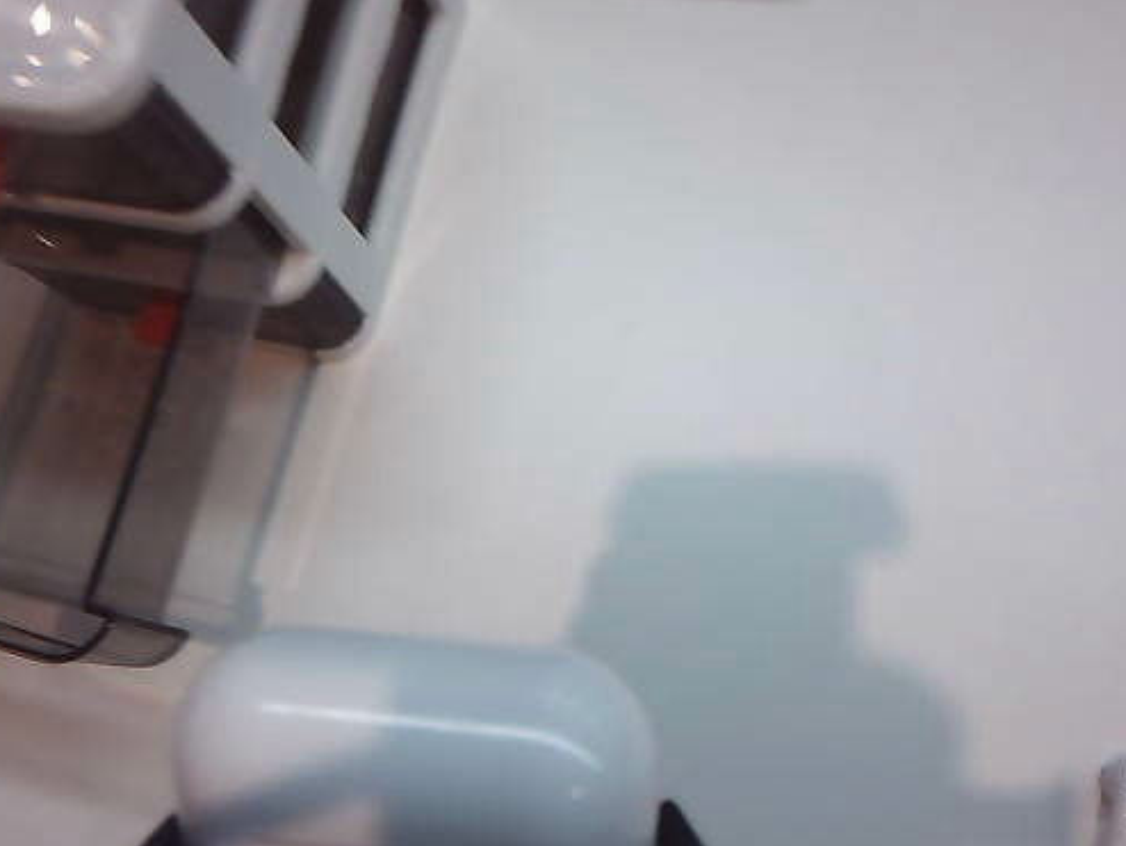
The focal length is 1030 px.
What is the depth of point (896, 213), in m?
0.35
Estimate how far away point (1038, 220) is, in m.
0.34
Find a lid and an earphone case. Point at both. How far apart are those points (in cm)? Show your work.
Lid: pixel (409, 735), depth: about 8.3 cm
Earphone case: pixel (409, 817), depth: about 8.2 cm
Gap across the image: about 0.6 cm
Depth gap = 8.3 - 8.2 = 0.1 cm
Total distance = sqrt(gap across the image^2 + depth gap^2) = sqrt(0.6^2 + 0.1^2) = 0.6 cm
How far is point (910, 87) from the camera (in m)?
0.36
